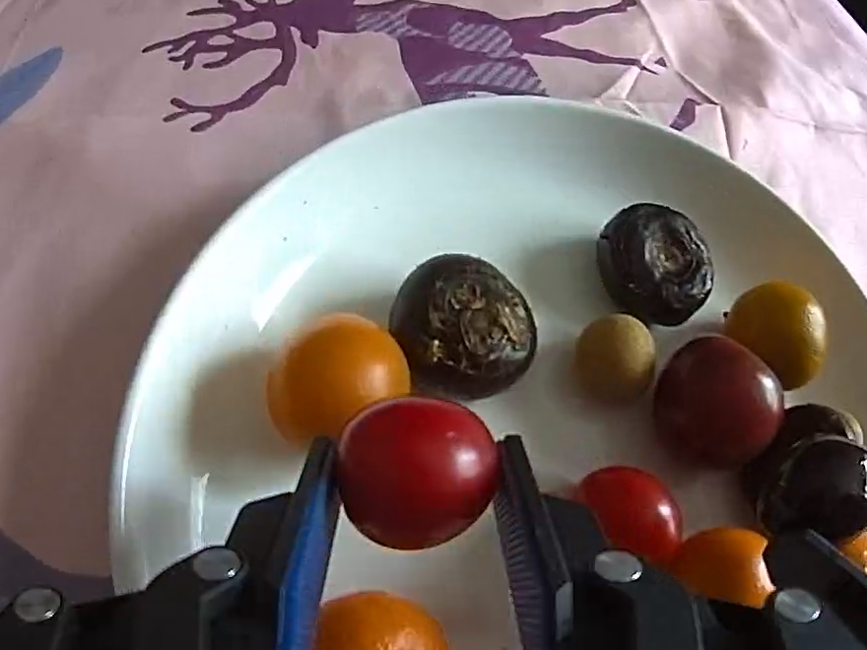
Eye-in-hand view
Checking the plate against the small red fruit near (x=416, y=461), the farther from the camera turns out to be the plate.
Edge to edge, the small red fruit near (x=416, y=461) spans 3.0 centimetres.
